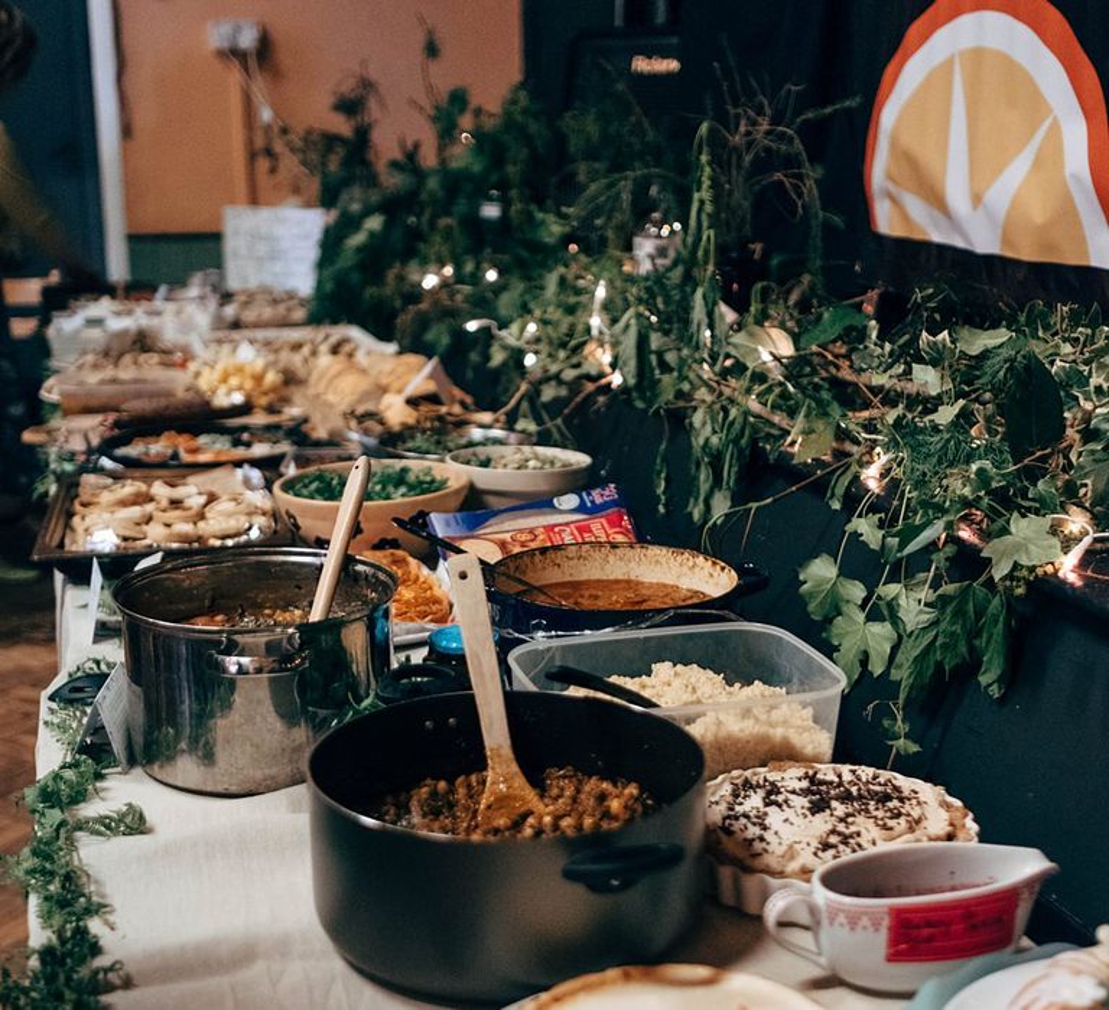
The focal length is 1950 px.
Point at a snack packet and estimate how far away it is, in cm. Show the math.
Pixel: (539, 524)
Edge pixels: (433, 533), (630, 515)
Apparent size = sqrt((630 - 433)^2 + (533 - 515)^2) = 198 px
Real size: about 22.4 cm
Depth = focal length * real size / apparent size = 1950 * 22.4 / 198 = 220.6 cm
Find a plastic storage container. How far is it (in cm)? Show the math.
Pixel: (737, 665)
Edge pixels: (511, 651), (838, 712)
Apparent size = sqrt((838 - 511)^2 + (712 - 651)^2) = 333 px
Real size: about 29.5 cm
Depth = focal length * real size / apparent size = 1950 * 29.5 / 333 = 172.7 cm
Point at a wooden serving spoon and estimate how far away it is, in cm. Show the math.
Pixel: (490, 701)
Edge pixels: (461, 554), (510, 823)
Apparent size = sqrt((510 - 461)^2 + (823 - 554)^2) = 273 px
Real size: about 21.5 cm
Depth = focal length * real size / apparent size = 1950 * 21.5 / 273 = 153.6 cm
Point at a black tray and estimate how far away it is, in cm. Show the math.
Pixel: (120, 559)
Edge pixels: (36, 538), (282, 521)
Apparent size = sqrt((282 - 36)^2 + (538 - 521)^2) = 247 px
Real size: about 28.7 cm
Depth = focal length * real size / apparent size = 1950 * 28.7 / 247 = 226.6 cm
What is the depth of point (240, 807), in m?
1.676
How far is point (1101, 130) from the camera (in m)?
2.021
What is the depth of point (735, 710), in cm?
164.8
